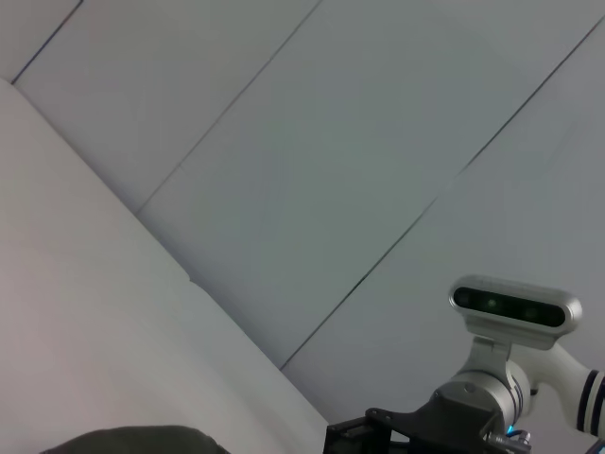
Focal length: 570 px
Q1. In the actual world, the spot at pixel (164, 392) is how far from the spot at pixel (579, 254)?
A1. roughly 63.9cm

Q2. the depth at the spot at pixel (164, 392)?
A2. The depth is 55.7cm.

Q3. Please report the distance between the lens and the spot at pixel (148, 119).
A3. About 108.9cm from the camera.

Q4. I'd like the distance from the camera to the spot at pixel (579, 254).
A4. About 86.4cm.

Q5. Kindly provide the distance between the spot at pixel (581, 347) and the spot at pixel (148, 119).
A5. I'd say 82.6cm.

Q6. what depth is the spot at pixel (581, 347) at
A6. The camera is 84.3cm from the spot at pixel (581, 347).

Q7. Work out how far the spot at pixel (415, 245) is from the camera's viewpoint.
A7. About 92.7cm.

